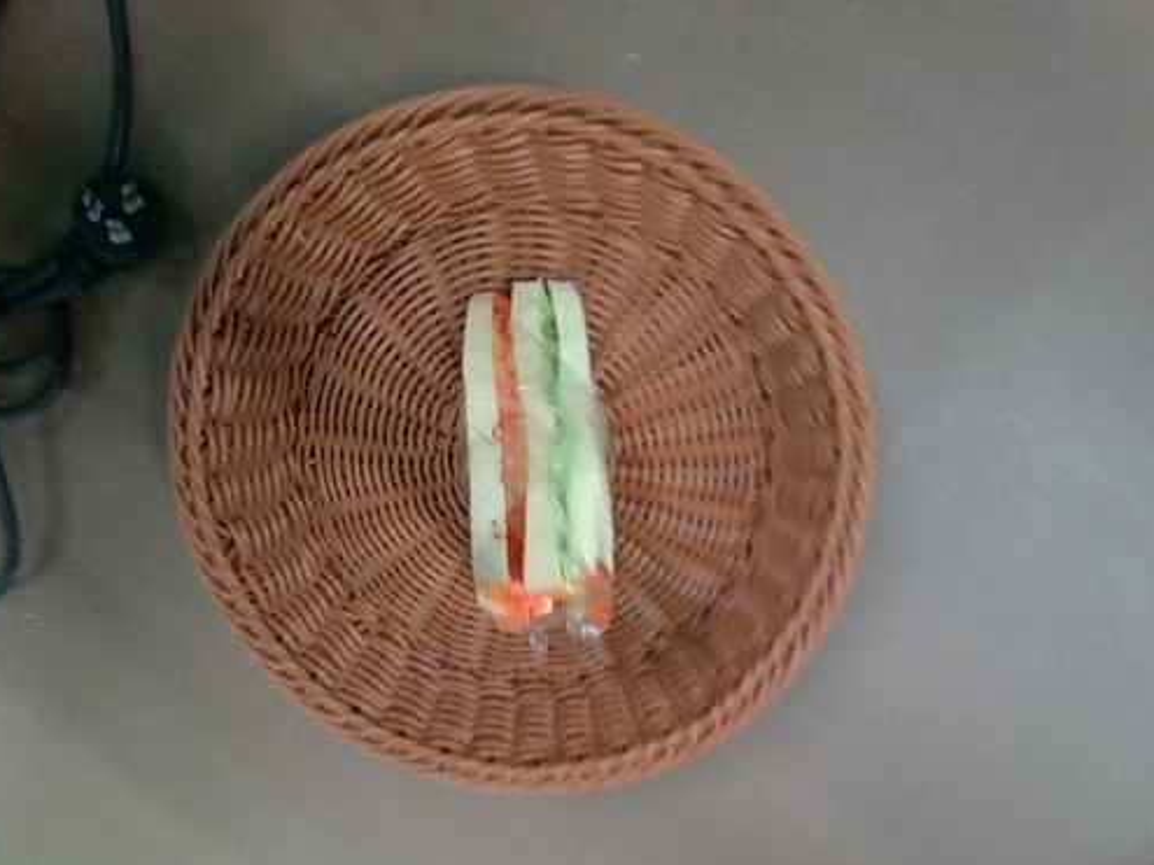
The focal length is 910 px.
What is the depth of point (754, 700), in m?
0.393
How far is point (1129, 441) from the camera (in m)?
0.405
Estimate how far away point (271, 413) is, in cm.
40.0
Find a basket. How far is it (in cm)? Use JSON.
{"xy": [315, 406], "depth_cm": 40.7}
